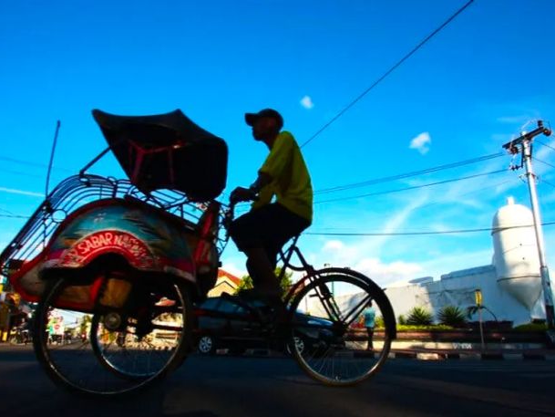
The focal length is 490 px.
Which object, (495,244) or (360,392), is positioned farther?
(495,244)

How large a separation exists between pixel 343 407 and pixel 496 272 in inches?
1154

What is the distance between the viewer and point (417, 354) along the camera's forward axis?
1397 cm

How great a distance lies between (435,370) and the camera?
6027 mm

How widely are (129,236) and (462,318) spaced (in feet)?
74.9

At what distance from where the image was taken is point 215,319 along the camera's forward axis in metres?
3.62

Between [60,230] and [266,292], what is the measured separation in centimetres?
152

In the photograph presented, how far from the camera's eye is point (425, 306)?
107 feet

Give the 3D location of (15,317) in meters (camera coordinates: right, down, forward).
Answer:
(-22.93, 9.47, 43.16)

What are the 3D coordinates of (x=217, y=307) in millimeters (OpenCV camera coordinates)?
(-445, 735, 3644)

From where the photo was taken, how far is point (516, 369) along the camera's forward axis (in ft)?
23.7

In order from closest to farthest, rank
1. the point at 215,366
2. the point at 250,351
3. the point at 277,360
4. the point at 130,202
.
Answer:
1. the point at 130,202
2. the point at 215,366
3. the point at 277,360
4. the point at 250,351

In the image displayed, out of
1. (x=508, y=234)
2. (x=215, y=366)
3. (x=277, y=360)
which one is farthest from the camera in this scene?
(x=508, y=234)

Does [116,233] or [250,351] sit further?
[250,351]

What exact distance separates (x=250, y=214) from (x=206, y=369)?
2.68 m

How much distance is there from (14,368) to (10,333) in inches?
1238

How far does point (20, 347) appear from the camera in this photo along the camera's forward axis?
59.8ft

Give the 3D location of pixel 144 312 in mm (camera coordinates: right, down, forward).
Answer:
(-932, 727, 3451)

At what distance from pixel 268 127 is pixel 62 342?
7.36 ft

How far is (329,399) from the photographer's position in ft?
10.7

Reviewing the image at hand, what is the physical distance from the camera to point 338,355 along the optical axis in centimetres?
405

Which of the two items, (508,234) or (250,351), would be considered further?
(508,234)

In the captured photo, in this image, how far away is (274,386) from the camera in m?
3.87
